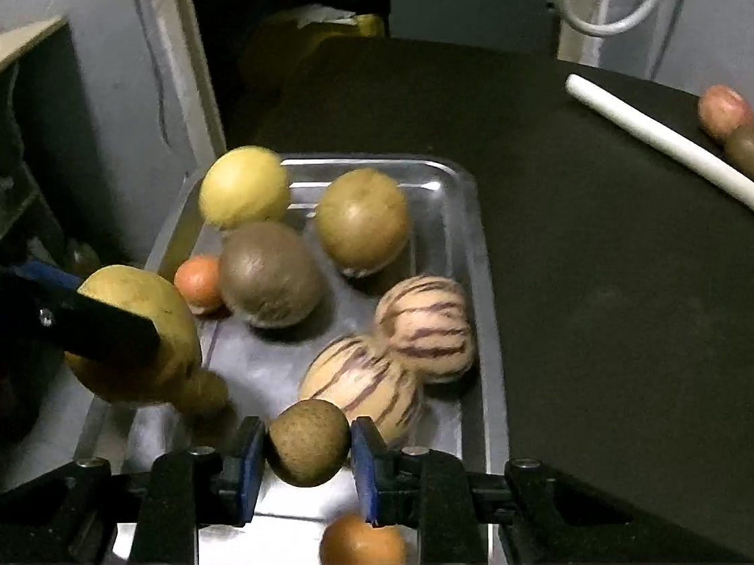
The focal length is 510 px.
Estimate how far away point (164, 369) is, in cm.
17.3
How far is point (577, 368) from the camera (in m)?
0.26
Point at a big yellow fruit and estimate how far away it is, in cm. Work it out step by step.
Pixel: (243, 188)
Opposite edges: (199, 194), (287, 179)
Size in the image = sqrt((287 - 199)^2 + (194 - 179)^2) = 89 px
Actual size: about 5.8 cm
Distance from the camera = focal length * actual size / size in the image = 510 * 5.8 / 89 = 33.2 cm
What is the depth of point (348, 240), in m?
0.28
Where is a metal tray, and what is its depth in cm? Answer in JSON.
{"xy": [262, 366], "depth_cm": 28.0}
